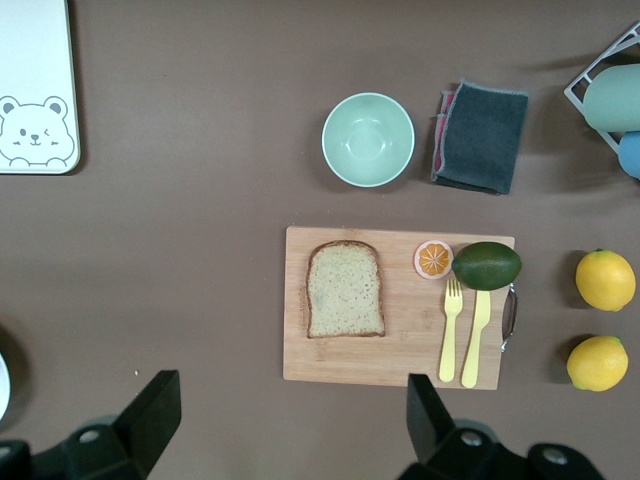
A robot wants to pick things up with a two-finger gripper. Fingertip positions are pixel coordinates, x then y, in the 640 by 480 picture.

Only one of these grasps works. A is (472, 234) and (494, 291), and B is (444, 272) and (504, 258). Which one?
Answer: A

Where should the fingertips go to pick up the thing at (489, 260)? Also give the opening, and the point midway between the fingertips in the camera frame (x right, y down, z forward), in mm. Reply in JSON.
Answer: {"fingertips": [[481, 234], [487, 292]], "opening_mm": 83, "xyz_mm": [221, 30, 528]}

